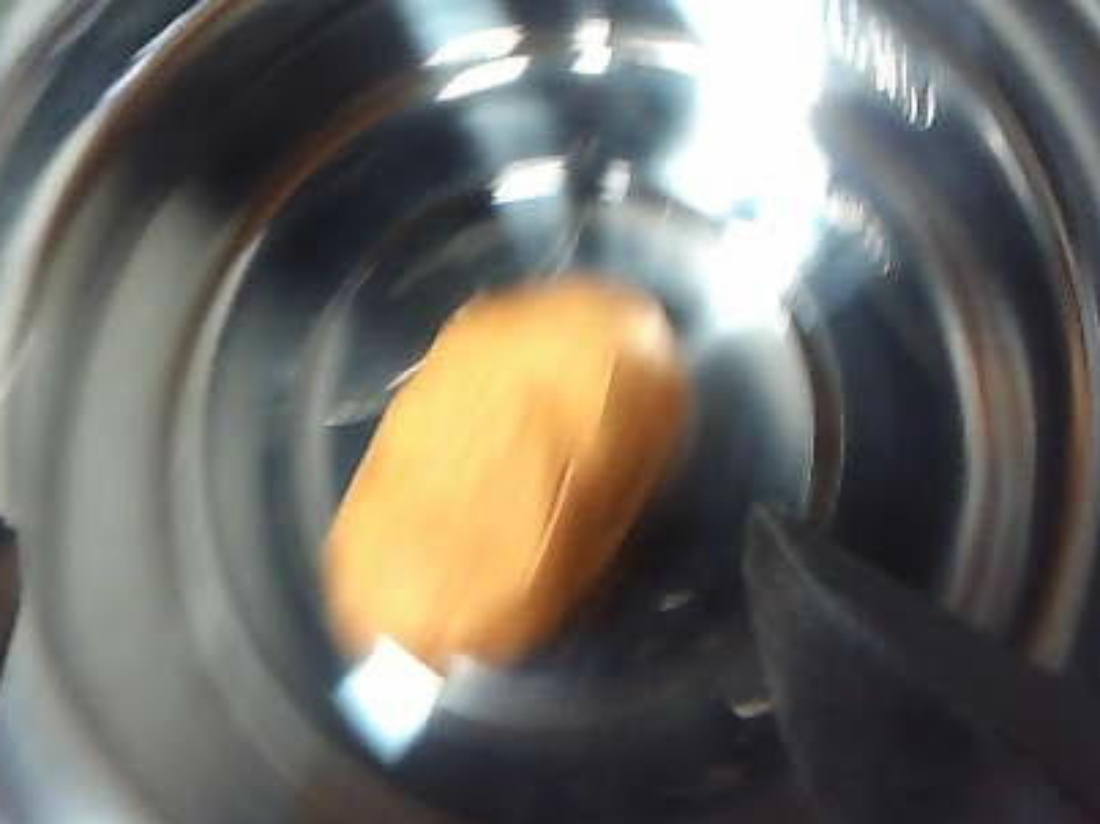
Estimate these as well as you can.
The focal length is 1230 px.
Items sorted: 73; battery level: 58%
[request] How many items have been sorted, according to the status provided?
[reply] 73 items
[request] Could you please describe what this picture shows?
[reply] The picture is a blurry close-up of an orange, oblong object in a shiny, round metallic vessel, with a dark pointed gripper finger at the lower right.
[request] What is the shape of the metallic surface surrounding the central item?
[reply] The metallic surface is round, with concentric rings.
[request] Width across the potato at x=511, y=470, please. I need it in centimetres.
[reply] 5.7 cm
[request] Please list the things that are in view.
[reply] An orange oblong object, a shiny round metallic surface, a dark pointed gripper finger
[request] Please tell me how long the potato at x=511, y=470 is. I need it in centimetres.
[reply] 8.6 cm
